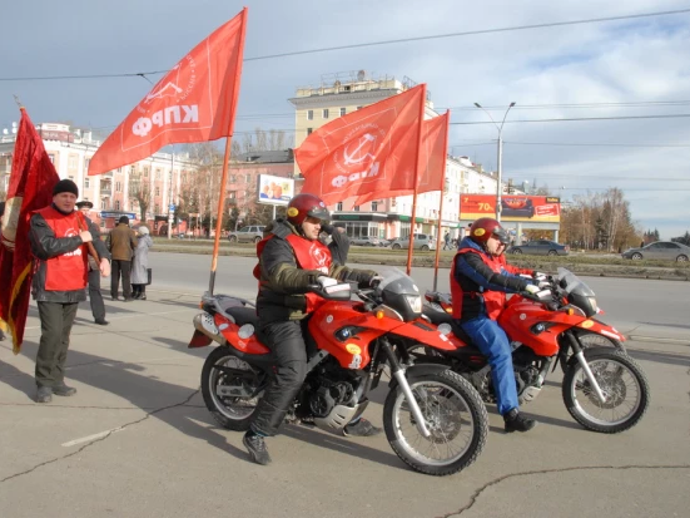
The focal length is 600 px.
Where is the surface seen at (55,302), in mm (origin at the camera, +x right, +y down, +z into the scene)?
(-2586, 392, 5333)

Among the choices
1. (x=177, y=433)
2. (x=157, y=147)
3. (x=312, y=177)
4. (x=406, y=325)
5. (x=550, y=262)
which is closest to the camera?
(x=406, y=325)

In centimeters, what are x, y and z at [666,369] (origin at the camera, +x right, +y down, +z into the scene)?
(390, 134, 724)

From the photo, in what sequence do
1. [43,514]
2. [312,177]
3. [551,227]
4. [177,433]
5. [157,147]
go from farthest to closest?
1. [551,227]
2. [312,177]
3. [157,147]
4. [177,433]
5. [43,514]

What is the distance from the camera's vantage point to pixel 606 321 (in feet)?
37.9

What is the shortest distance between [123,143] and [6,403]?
2.82 metres

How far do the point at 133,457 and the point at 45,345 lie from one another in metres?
1.87

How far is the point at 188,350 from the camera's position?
25.7 feet

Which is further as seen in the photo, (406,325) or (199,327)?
(199,327)

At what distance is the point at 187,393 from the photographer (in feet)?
18.9

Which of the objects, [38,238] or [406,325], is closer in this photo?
[406,325]

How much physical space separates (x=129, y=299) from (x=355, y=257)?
19.5m

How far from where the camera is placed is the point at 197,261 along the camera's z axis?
27.5 meters

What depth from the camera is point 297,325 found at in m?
4.12

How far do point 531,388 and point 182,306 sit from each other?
8.58 meters

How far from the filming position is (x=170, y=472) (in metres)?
3.86

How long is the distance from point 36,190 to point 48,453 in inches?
108

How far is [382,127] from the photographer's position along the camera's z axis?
862 cm

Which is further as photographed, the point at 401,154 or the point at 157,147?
the point at 401,154

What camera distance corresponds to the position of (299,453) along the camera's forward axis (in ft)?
14.0

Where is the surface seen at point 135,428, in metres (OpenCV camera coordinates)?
(-1.64, 1.33, 4.68)

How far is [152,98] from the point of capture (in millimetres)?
6611

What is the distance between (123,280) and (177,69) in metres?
6.49
